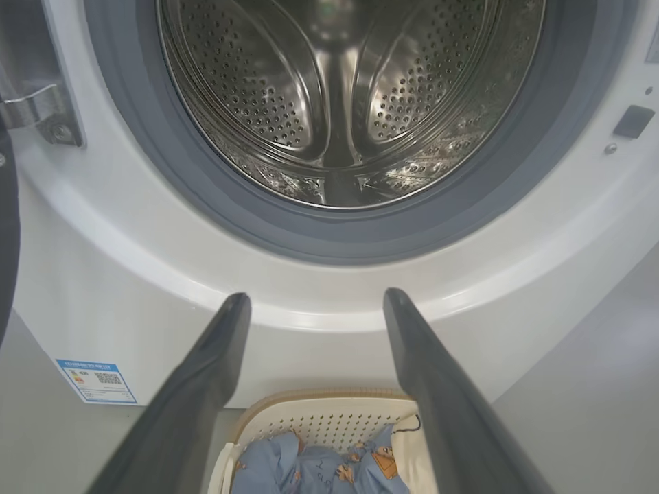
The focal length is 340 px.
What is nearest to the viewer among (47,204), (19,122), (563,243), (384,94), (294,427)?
(19,122)

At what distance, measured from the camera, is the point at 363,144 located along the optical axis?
57.6 centimetres

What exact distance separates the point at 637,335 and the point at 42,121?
1.03 m

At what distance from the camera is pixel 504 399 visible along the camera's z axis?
55.5 cm

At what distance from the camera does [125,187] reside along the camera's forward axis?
0.24m

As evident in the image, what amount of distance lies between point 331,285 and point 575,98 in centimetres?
23.9

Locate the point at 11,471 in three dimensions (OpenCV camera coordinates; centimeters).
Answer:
(-36.5, 25.8, 36.8)

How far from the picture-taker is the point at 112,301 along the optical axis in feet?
0.96

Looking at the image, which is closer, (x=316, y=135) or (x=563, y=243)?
(x=563, y=243)

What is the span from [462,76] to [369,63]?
144 mm

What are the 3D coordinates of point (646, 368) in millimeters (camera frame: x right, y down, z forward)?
(629, 241, 662)

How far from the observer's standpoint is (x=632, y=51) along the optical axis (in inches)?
8.11

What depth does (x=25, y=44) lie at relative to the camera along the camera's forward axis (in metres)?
0.17

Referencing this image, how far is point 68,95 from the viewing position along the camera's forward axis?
192 millimetres

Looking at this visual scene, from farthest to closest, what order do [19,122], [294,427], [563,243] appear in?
[294,427] > [563,243] > [19,122]

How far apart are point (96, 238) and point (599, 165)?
0.39m

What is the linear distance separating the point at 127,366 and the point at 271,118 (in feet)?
1.30

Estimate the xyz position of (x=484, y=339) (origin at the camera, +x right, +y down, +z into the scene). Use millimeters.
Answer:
(170, 102, 379)

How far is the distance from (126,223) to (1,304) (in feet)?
0.30

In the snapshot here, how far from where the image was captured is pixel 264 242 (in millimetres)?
286

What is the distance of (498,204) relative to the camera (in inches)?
10.96

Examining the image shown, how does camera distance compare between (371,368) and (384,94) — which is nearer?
(371,368)

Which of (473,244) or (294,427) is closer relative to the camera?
(473,244)
